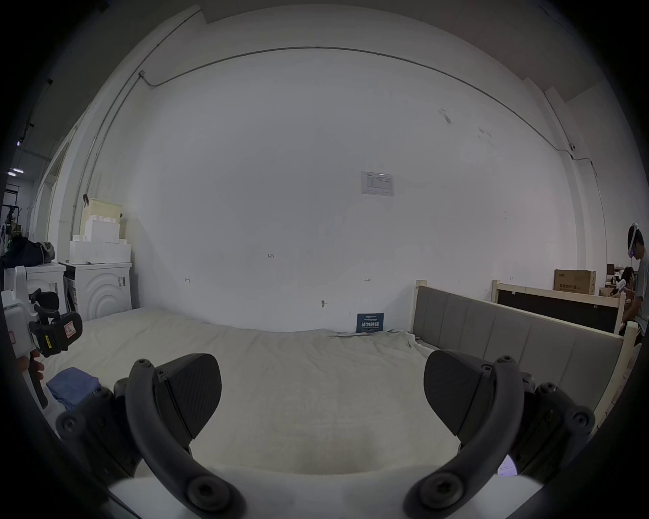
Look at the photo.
Please determine how far apart the surface at x=365, y=299 and the surface at x=261, y=120 are.
(1) 150.4 cm
(2) 288.9 cm
Answer: (1) 150.4 cm
Please determine how far apart the surface at x=414, y=124 and the surface at x=332, y=193 are.
(1) 204.6 cm
(2) 43.0 cm
(3) 19.7 cm
(4) 93.8 cm
Answer: (4) 93.8 cm
Please determine how far apart the surface at x=222, y=184 and the surface at x=254, y=393 are.
(1) 126.0 cm
(2) 195.6 cm
Answer: (1) 126.0 cm
What is the distance between the camera and the surface at x=254, y=393?
(1) 24.8 cm
(2) 49.1 cm
(3) 12.5 cm
Answer: (2) 49.1 cm
